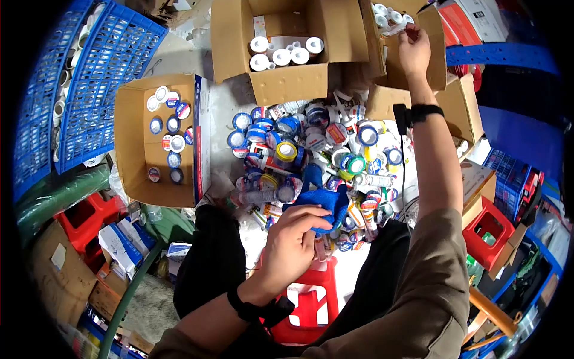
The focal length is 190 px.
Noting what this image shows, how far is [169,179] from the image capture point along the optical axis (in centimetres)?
67.5

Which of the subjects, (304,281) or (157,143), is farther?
(304,281)

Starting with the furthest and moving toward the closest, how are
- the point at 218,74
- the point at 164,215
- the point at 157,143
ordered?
the point at 164,215 → the point at 157,143 → the point at 218,74

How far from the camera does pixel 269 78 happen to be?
1.327 feet

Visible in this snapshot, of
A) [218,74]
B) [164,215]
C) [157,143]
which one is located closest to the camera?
[218,74]

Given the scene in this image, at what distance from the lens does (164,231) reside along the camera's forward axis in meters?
0.734

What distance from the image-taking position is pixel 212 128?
645 mm

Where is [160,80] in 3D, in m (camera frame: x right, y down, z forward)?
(-0.546, -0.387, 0.511)

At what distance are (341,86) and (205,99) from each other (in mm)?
491

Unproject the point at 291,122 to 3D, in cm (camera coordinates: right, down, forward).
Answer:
(-1.6, -18.2, 59.5)

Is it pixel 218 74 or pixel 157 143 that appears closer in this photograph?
pixel 218 74

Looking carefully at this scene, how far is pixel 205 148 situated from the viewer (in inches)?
24.07

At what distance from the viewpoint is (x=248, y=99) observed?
0.621 m

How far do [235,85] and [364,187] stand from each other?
610 millimetres

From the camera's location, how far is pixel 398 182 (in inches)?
30.88

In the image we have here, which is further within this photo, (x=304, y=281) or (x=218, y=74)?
(x=304, y=281)

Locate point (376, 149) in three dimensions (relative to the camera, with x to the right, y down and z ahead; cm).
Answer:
(29.0, -10.1, 62.0)

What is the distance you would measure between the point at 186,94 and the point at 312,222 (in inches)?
27.41

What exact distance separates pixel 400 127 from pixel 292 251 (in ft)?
1.056

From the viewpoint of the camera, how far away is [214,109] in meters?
0.624

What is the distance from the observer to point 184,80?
1.876 feet

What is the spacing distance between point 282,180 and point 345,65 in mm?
466

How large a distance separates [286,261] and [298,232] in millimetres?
45
